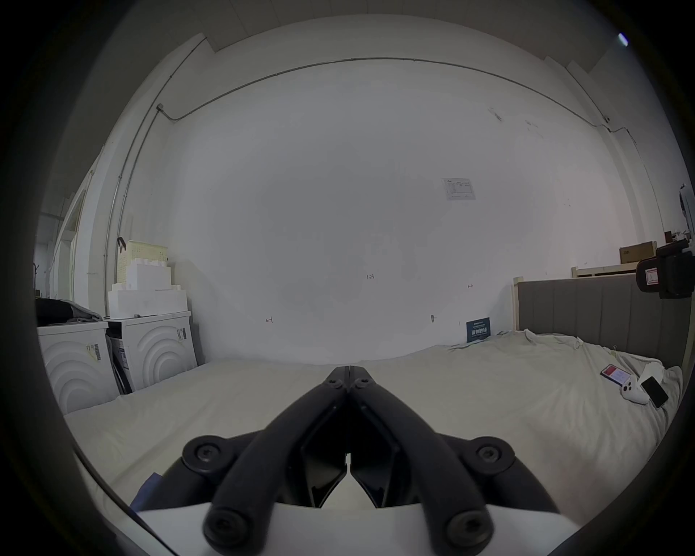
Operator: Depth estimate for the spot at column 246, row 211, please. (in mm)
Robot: Its depth is about 1247 millimeters.
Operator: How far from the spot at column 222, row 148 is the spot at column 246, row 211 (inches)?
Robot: My estimate is 29.8 inches.
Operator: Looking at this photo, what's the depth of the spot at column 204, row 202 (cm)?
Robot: 128.8 centimeters, roughly.
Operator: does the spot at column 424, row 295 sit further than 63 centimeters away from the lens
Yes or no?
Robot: Yes
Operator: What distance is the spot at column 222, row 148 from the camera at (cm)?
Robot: Depth: 130.4 centimeters.
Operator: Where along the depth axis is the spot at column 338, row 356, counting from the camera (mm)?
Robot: Roughly 1145 millimeters from the viewpoint.
